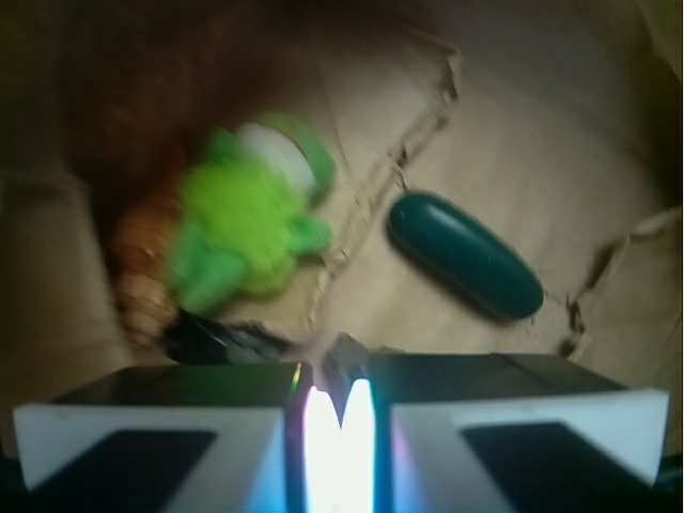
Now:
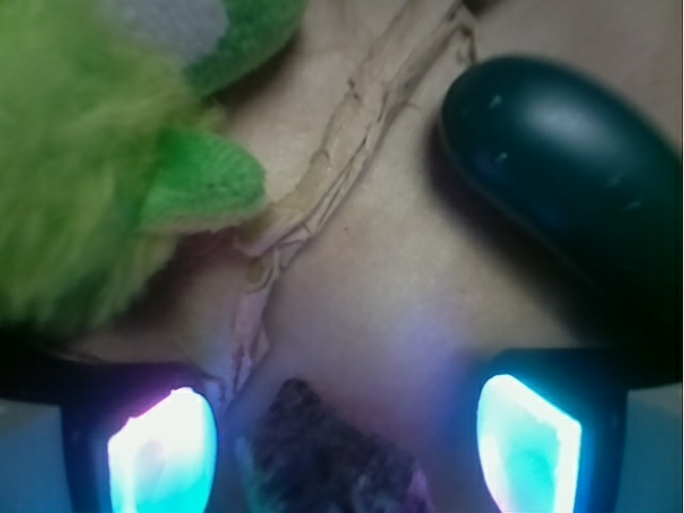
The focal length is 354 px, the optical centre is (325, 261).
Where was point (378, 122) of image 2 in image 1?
[368, 211]
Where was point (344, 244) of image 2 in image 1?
[358, 266]
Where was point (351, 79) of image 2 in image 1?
[354, 196]
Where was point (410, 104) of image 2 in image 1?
[381, 204]
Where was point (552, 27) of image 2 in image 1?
[438, 165]
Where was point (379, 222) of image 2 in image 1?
[373, 255]
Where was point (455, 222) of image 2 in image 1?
[406, 253]
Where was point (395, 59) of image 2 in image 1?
[372, 187]
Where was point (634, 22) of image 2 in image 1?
[480, 154]
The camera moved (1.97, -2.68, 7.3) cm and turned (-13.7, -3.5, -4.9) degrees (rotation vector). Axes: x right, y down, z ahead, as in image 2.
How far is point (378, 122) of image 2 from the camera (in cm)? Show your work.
In image 1: (368, 211)
Lens distortion: small
With the camera's turn undone = (368, 211) rotated by (13.7, 3.5, 4.9) degrees = (402, 124)
Disparity in x = 402 - 378 = 24 px
Pixels from centre = 402 - 325 = 77 px
Depth = (focal length * move right - pixels from centre * move ahead) / disparity = (354 * 1.97 - 77 * 7.3) / 24 = (697.38 - 562.1) / 24 = 135.28 / 24 = 5.6 cm
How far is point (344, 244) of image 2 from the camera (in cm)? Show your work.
In image 1: (358, 266)
Lens distortion: small
With the camera's turn undone = (358, 266) rotated by (13.7, 3.5, 4.9) degrees = (384, 184)
Disparity in y = 184 - 244 = -60 px
Pixels from centre = 184 - 261 = -77 px
Depth = (focal length * move down - pixels from centre * move ahead) / disparity = (354 * (-2.68) - (-77) * 7.3) / (-60) = (-948.72 - (-562.1)) / (-60) = -386.62 / (-60) = 6.4 cm
